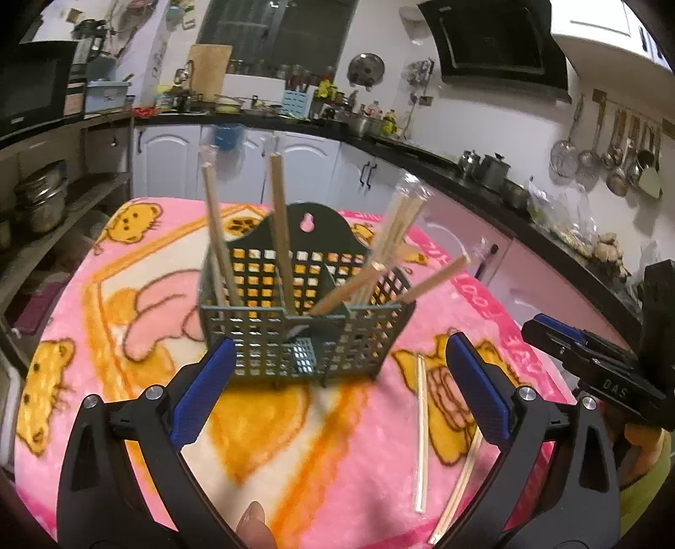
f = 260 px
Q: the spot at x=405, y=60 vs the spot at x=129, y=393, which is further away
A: The spot at x=405, y=60.
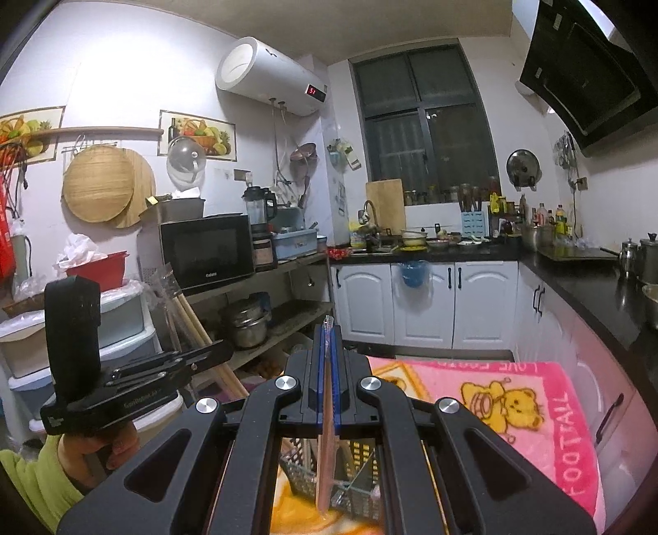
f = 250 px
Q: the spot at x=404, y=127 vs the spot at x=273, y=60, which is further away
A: The spot at x=404, y=127.
